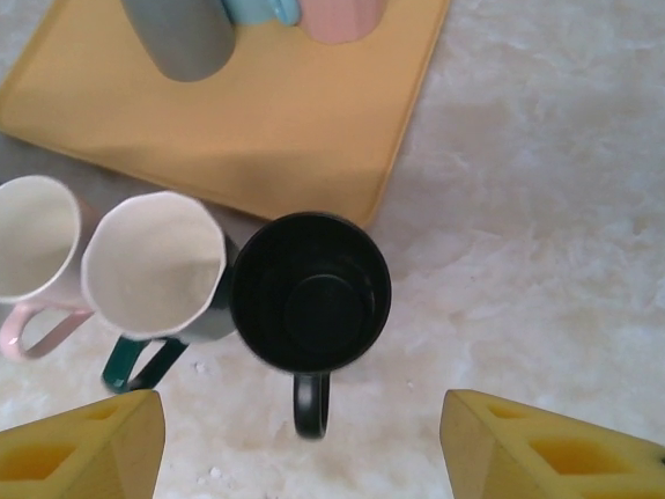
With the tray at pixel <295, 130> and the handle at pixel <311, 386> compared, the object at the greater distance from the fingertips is the tray.
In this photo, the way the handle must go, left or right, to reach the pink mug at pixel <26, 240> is left.
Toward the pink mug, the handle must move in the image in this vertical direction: up.
